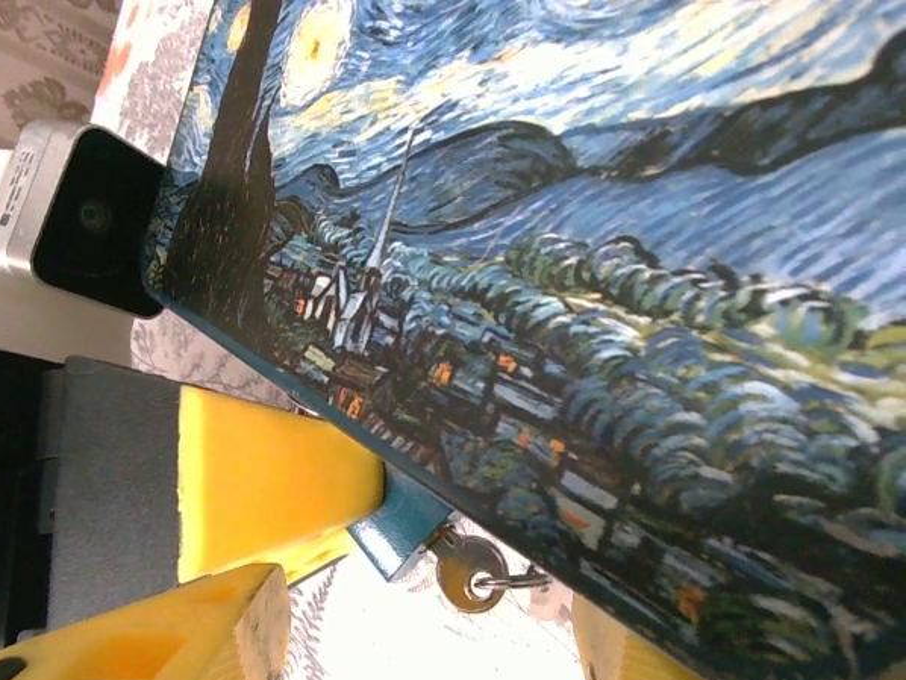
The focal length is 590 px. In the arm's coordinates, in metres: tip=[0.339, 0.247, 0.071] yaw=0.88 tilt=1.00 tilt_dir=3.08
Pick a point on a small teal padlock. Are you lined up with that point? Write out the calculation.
Small teal padlock: at (388, 541)
Spot straight below the gripper: (500, 583)
Offset right in the picture ~ -0.019 m
Offset up in the picture ~ 0.008 m
Picture right, in the arm's axes = (cos(yaw), sin(yaw)) = (cos(0.88), sin(0.88)) = (0.637, 0.771)
Picture up, in the arm's axes = (-sin(yaw), cos(yaw)) = (-0.771, 0.637)
Move = offset right * picture right + offset up * picture up = -0.019 * (0.637, 0.771) + 0.008 * (-0.771, 0.637) = (-0.018, -0.010) m
New position = tip + move = (0.339, 0.247) + (-0.018, -0.010) = (0.321, 0.237) m
Length of the move = sqrt((-0.018)**2 + (-0.010)**2) = 0.021 m
Lined up (within 0.02 m)? 0.021 >= 0.02, so no
